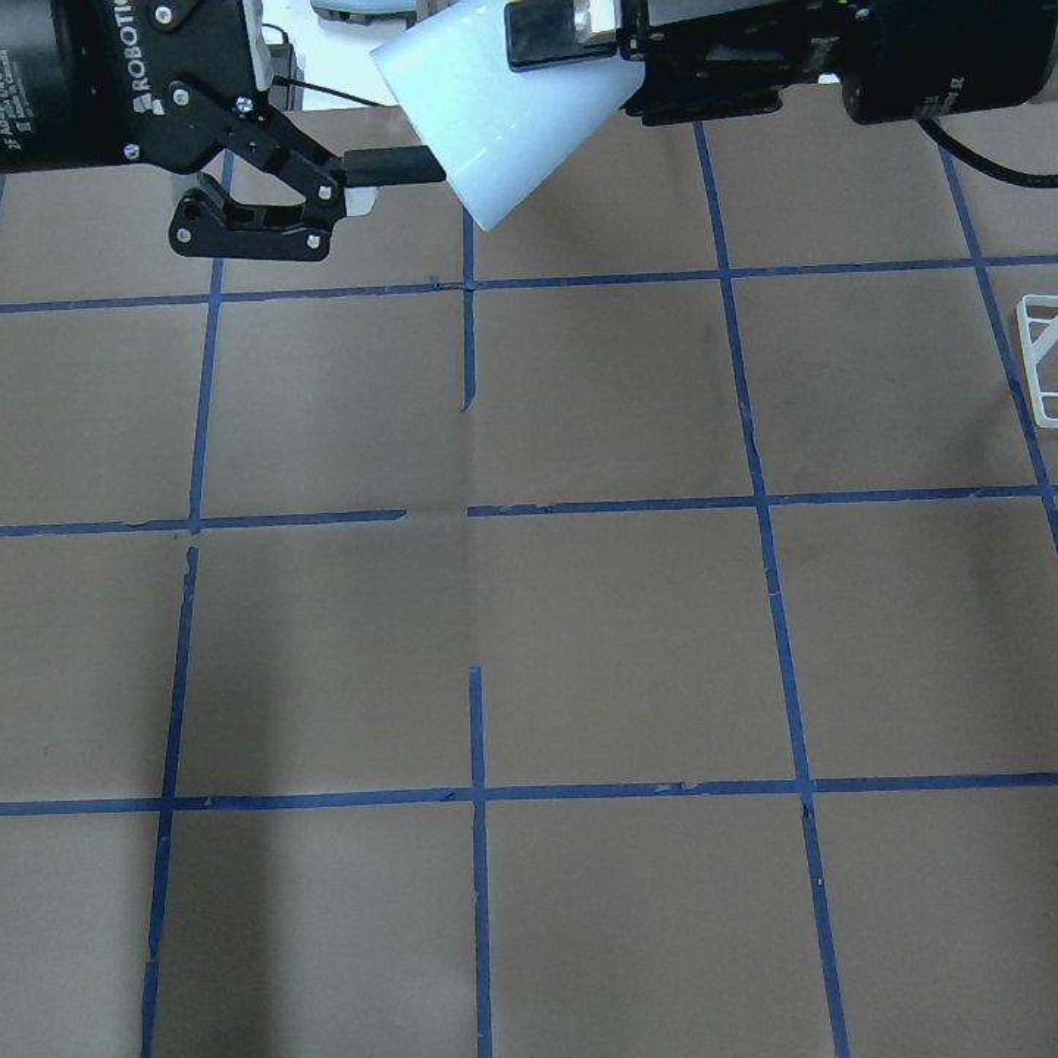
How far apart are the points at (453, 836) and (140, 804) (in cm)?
24.6
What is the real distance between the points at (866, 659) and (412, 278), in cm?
53.2
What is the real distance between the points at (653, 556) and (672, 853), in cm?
23.8
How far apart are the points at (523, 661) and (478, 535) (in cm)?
11.6
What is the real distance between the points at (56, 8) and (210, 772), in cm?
60.1
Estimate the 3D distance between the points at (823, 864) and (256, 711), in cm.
44.6
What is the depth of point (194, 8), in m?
0.33
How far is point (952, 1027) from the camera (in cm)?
70.5
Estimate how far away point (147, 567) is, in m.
0.88
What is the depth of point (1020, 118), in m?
1.03
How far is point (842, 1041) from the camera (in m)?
0.70
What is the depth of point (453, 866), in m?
0.77
